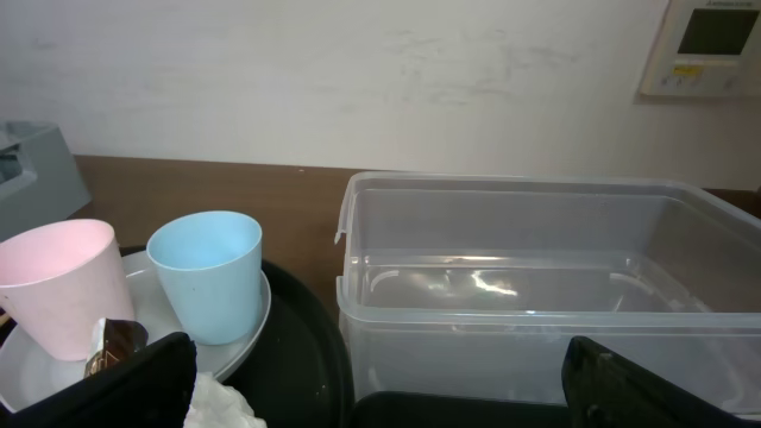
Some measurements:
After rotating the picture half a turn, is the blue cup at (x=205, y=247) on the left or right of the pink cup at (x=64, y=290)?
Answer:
left
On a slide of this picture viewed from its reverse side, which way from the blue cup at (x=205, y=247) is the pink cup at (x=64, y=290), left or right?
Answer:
right
